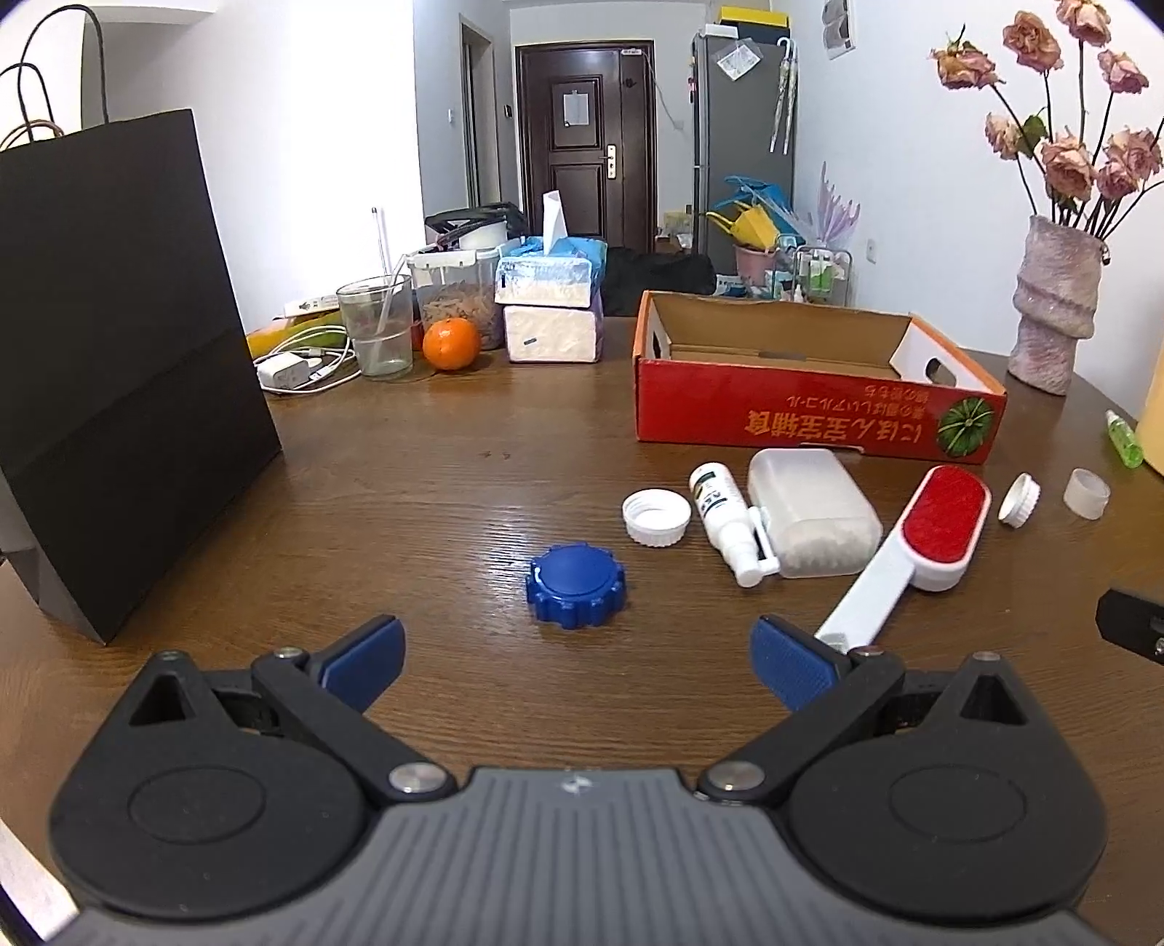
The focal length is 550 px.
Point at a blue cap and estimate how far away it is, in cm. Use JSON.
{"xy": [577, 584], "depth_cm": 27.8}
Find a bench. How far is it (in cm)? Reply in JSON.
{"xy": [408, 495], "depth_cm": 38.3}
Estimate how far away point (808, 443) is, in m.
0.412
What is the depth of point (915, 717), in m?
0.079
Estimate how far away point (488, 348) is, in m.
0.633
